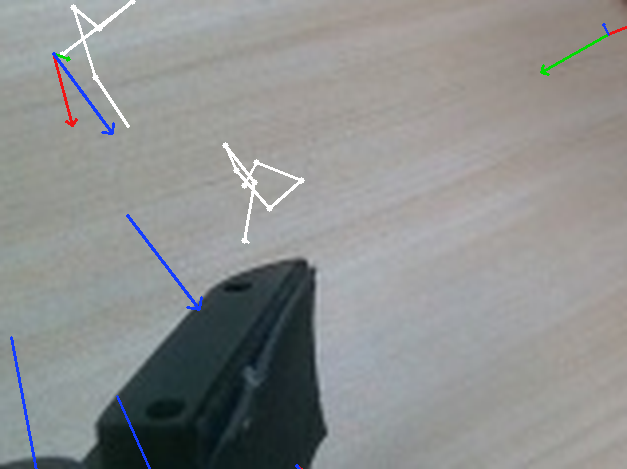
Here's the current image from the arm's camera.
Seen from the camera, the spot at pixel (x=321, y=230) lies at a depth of 0.171 meters.
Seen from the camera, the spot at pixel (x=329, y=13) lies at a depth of 0.201 meters.
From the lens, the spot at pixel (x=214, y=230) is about 0.167 meters away.
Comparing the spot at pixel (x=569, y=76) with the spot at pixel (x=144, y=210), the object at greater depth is the spot at pixel (x=569, y=76).
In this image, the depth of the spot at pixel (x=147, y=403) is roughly 0.074 meters.
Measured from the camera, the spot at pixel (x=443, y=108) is 0.193 meters away.
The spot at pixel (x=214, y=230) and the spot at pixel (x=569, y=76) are 0.098 meters apart.
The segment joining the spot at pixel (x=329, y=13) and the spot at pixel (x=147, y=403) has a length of 0.143 meters.
